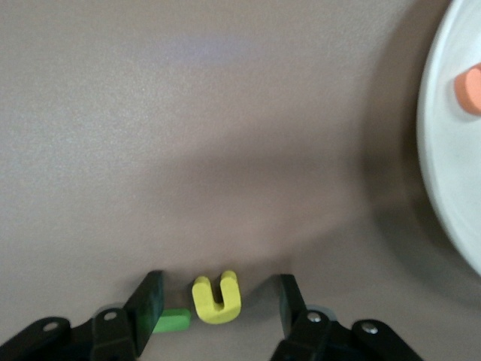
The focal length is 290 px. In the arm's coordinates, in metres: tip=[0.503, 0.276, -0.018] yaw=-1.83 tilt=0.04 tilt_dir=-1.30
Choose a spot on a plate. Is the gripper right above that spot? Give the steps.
Plate: at (448, 131)
Spot straight below the gripper: (223, 287)
Gap right in the image ~ 0.113 m
Gap up in the image ~ 0.086 m
Image right, in the arm's axes = (cos(yaw), sin(yaw)) = (cos(-1.83), sin(-1.83)) = (-0.256, -0.967)
Image up, in the arm's axes = (-sin(yaw), cos(yaw)) = (0.967, -0.256)
Move = gap right * image right + gap up * image up = 0.113 * (-0.256, -0.967) + 0.086 * (0.967, -0.256) = (0.054, -0.131) m
Goal = tip + move = (0.503, 0.276) + (0.054, -0.131) = (0.557, 0.145) m
Length of the move = sqrt(0.054**2 + (-0.131)**2) = 0.142 m
Lined up (within 0.02 m)? 0.142 >= 0.02, so no
